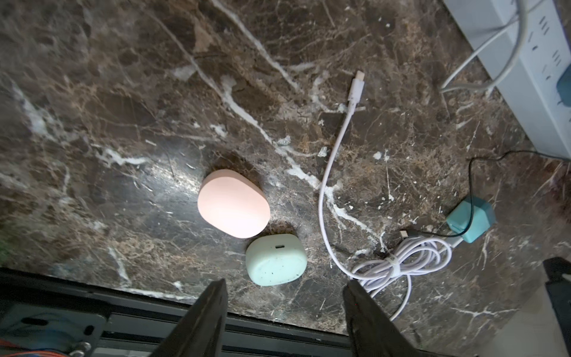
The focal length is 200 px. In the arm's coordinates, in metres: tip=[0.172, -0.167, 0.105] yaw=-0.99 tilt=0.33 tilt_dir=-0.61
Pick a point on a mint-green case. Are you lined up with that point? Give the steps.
Mint-green case: at (276, 259)
Spot straight below the gripper: (255, 213)
Offset right in the image: about 0.016 m
Offset up in the image: about -0.045 m
Image right, in the arm's axes = (cos(yaw), sin(yaw)) = (cos(-0.99), sin(-0.99)) = (0.549, -0.836)
Image up, in the arm's axes = (-sin(yaw), cos(yaw)) = (0.836, 0.549)
Move = offset right * image right + offset up * image up = 0.016 * (0.549, -0.836) + (-0.045) * (0.836, 0.549) = (-0.029, -0.038) m
Goal = tip + move = (0.172, -0.167) + (-0.029, -0.038) = (0.143, -0.205) m
Distance to move = sqrt((-0.029)^2 + (-0.038)^2) = 0.048 m
Lined up (within 0.02 m)? 0.048 >= 0.02, so no
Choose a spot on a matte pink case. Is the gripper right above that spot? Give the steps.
Matte pink case: at (233, 204)
Spot straight below the gripper: (255, 213)
Offset right in the image: about -0.016 m
Offset up in the image: about 0.010 m
Image right, in the arm's axes = (cos(yaw), sin(yaw)) = (cos(-0.99), sin(-0.99)) = (0.549, -0.836)
Image up, in the arm's axes = (-sin(yaw), cos(yaw)) = (0.836, 0.549)
Move = offset right * image right + offset up * image up = -0.016 * (0.549, -0.836) + 0.010 * (0.836, 0.549) = (0.000, 0.019) m
Goal = tip + move = (0.172, -0.167) + (0.000, 0.019) = (0.172, -0.148) m
Distance to move = sqrt(0.000^2 + 0.019^2) = 0.019 m
Lined up (within 0.02 m)? 0.019 < 0.02, so yes
